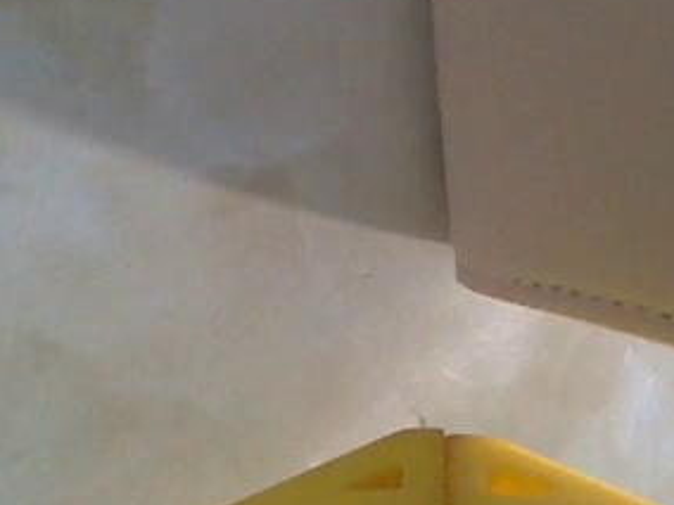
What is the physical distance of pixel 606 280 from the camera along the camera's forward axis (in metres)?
0.092

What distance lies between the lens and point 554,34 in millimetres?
91

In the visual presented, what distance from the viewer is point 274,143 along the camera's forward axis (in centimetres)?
11.2

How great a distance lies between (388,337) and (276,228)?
0.021 metres

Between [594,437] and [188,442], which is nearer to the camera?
[188,442]

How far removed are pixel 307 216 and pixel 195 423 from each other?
2.7 centimetres

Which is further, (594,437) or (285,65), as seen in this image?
(594,437)

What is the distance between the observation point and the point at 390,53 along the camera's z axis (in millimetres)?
116

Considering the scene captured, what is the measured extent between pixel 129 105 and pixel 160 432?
3.7 cm

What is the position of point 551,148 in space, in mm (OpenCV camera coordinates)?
(22, -11, 95)

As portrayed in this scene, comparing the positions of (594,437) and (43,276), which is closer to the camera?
(43,276)

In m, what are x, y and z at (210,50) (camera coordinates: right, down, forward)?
(-0.014, -0.023, 0.107)

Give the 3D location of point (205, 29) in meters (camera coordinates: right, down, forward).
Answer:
(-0.015, -0.026, 0.107)

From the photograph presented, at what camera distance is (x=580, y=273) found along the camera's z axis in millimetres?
95

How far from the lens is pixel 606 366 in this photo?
0.134 meters

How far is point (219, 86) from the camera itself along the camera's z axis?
0.108m

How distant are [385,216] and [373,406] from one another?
0.024 m

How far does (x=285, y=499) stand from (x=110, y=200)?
0.042 metres

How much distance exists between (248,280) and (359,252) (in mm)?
14

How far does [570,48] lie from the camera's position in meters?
0.089

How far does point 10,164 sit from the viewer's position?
10.2 cm
